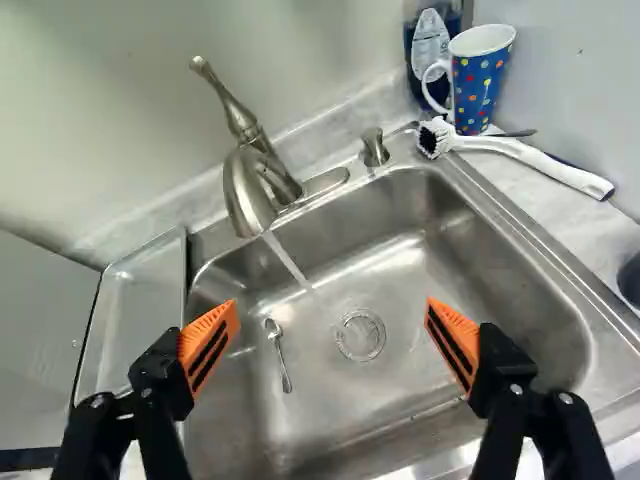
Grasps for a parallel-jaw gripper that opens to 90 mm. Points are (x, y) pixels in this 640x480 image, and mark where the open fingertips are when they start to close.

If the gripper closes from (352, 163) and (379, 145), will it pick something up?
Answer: No

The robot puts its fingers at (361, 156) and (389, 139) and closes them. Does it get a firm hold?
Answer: Yes

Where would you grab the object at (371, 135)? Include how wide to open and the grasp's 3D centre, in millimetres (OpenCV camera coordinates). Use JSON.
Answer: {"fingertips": [[359, 151], [390, 142]], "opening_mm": 61, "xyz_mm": [89, -202, 471]}

